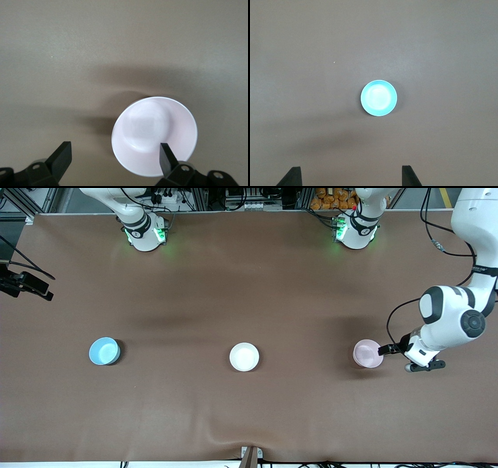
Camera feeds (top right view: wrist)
Query: How far to the left or right of where the gripper is pointing is the blue bowl @ x=379, y=98, in centimeters? Format: JSON Positive means right.
Result: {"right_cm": 7.0}
Query: 60 cm forward along the gripper axis — would that still leave it short of the blue bowl @ x=379, y=98? Format: JSON
Result: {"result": false}
